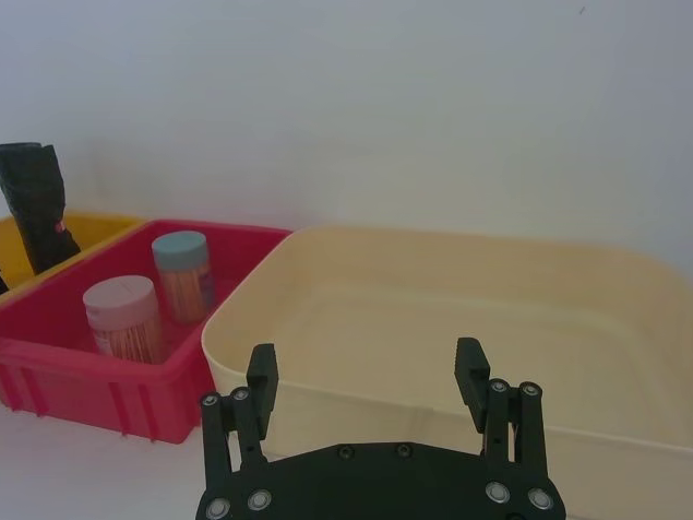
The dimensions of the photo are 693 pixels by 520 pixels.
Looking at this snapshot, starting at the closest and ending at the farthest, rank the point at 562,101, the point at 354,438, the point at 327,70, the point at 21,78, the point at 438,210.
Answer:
1. the point at 354,438
2. the point at 562,101
3. the point at 327,70
4. the point at 438,210
5. the point at 21,78

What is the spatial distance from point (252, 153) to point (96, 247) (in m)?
0.184

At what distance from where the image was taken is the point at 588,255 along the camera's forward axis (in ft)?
1.374

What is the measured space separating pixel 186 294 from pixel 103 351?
100mm

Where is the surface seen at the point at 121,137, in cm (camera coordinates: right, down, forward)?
(-25.7, -14.0, 48.7)

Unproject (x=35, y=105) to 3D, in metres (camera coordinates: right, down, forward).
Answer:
(-0.361, -0.179, 0.494)

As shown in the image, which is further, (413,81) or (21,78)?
(21,78)

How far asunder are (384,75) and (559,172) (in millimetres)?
189

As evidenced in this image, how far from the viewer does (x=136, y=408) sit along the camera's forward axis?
0.287 metres

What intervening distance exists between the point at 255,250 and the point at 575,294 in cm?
33.9

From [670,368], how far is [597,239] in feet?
0.441

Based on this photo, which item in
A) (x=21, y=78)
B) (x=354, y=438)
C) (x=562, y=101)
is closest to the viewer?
(x=354, y=438)

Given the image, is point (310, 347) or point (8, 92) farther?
point (8, 92)

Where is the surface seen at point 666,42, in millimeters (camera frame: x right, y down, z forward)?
(262, -178, 349)

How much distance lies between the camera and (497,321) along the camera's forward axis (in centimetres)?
43.5

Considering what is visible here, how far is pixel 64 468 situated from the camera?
11.19 inches

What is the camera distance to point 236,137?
459mm

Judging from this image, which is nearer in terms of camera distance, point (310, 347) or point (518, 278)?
point (310, 347)

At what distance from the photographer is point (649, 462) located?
0.206 meters

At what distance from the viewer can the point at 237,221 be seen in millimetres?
499

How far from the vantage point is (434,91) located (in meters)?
0.400

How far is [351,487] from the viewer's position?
4.02 inches

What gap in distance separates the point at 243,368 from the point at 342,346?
96 millimetres
